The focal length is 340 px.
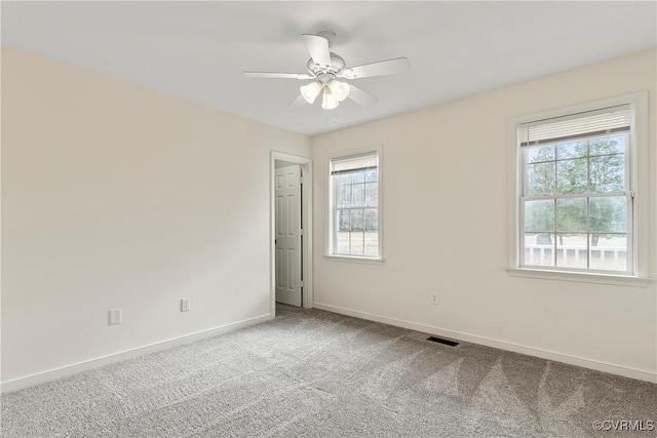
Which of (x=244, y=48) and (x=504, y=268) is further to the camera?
(x=504, y=268)

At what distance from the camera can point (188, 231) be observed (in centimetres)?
346

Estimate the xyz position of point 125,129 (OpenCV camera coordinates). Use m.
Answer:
(-1.82, -0.80, 3.03)

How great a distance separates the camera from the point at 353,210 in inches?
175

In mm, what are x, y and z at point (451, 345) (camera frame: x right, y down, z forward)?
(1201, 1236, 3309)

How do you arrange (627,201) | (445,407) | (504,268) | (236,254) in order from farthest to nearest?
(236,254) > (504,268) > (627,201) > (445,407)

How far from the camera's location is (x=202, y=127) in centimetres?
358

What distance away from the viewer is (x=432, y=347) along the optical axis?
3256mm

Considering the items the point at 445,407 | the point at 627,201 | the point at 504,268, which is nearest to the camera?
the point at 445,407

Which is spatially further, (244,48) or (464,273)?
(464,273)

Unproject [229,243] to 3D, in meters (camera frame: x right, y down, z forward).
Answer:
(-1.13, 0.28, 3.84)

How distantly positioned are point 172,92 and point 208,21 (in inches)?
53.1

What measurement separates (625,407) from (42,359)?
410 cm

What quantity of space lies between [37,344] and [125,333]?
1.99 feet

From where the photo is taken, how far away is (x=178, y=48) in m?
2.46

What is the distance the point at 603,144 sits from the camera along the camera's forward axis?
2.76m

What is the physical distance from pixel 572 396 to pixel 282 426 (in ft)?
6.47

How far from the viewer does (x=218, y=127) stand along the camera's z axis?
147 inches

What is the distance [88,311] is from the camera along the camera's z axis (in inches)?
110

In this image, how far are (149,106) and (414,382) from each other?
10.9 ft

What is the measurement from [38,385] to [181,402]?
1183 millimetres

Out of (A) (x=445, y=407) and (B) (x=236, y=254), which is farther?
(B) (x=236, y=254)

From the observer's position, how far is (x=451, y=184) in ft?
11.5
